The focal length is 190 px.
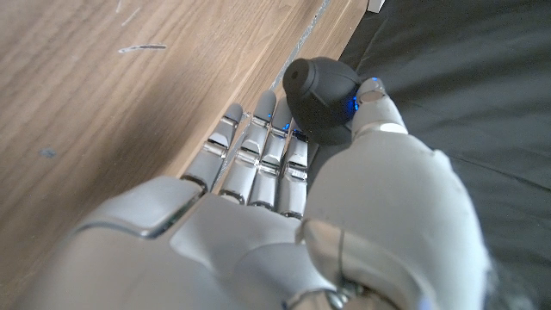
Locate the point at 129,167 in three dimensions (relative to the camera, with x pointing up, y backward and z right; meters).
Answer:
(-0.005, -0.185, -0.145)

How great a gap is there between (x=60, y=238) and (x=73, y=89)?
11.6cm

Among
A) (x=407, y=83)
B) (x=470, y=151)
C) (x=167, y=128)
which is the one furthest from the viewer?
(x=407, y=83)

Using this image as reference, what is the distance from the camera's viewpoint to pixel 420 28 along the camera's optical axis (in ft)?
2.083

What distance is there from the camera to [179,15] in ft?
0.546

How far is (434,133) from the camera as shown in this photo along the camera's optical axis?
55.5 cm

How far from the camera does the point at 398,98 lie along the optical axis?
59.8cm

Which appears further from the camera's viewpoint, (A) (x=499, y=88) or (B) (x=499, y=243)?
(A) (x=499, y=88)

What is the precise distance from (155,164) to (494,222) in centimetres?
74.6

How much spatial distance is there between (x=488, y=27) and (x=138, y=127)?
94.6cm

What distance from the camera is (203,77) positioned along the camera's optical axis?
0.705 ft

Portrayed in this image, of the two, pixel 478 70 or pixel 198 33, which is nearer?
pixel 198 33

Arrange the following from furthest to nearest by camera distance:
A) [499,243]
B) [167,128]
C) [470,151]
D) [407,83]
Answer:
[407,83], [470,151], [499,243], [167,128]

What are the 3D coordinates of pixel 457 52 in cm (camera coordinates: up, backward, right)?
(31.0, -59.0, 55.1)

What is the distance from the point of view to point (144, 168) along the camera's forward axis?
0.652 ft

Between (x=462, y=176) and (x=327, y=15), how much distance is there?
52.6 centimetres

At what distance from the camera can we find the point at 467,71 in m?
0.574

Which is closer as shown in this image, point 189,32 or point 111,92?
point 111,92

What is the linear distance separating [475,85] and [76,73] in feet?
2.784

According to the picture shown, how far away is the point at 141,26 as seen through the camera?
5.76 inches

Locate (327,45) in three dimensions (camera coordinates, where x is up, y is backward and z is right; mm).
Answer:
(292, -518, 131)

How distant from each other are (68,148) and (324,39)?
1.678ft

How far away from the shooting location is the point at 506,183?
0.498m
